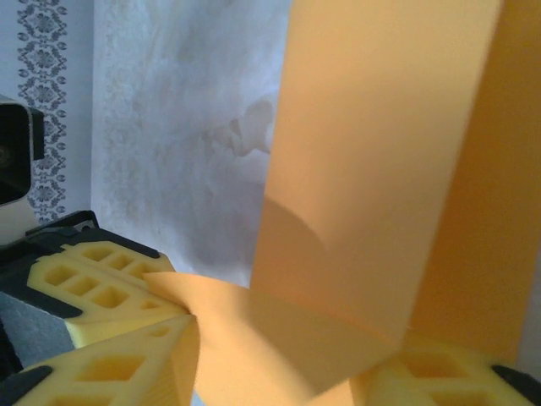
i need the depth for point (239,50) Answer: about 17.4 cm
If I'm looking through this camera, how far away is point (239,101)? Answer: about 17.5 cm
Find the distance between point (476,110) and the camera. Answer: about 8.3 cm
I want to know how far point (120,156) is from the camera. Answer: about 39.9 cm
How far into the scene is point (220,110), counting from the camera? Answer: about 19.3 cm
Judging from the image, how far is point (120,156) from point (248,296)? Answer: about 35.9 cm
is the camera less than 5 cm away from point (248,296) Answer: no
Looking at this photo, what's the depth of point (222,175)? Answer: about 19.1 cm
